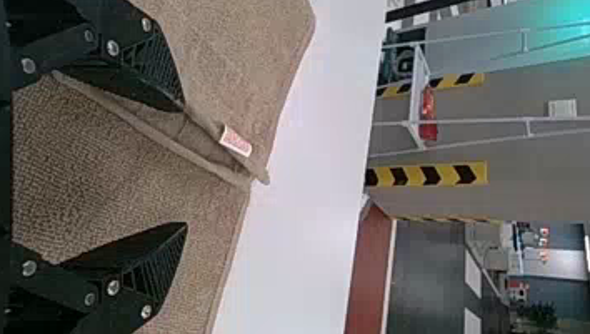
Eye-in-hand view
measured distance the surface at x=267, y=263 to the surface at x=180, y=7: 0.2 m
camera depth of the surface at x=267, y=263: 0.3 m
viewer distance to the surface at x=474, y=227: 6.2 m
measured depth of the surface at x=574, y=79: 1.9 m
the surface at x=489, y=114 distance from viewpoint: 2.0 m
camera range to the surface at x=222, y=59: 0.3 m
